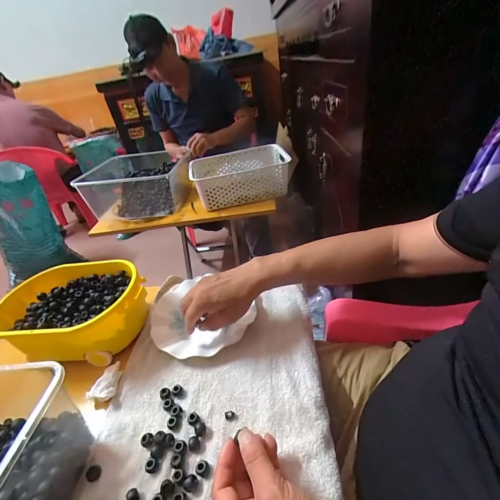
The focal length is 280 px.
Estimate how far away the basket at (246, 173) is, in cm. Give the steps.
Endpoints: (189, 178), (291, 158)
Real size ≈ 34.5 cm
Apparent size = √((291 − 189)² + (178 − 158)²) = 104 px
Depth = focal length × real size ÷ apparent size = 280 × 34.5 ÷ 104 = 92.9 cm
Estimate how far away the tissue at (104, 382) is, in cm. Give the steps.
Endpoints: (120, 361), (88, 399)
Real size ≈ 7.5 cm
Apparent size = √((120 − 88)² + (399 − 361)²) = 50 px
Depth = focal length × real size ÷ apparent size = 280 × 7.5 ÷ 50 = 42.0 cm
